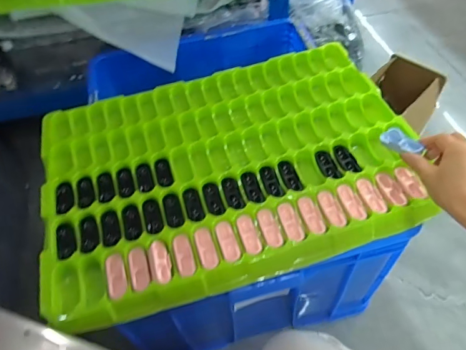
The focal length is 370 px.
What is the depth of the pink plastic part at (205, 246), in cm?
50.8
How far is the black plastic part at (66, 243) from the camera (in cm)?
53.4
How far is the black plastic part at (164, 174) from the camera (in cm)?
60.9
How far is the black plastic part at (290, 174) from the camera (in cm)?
58.0
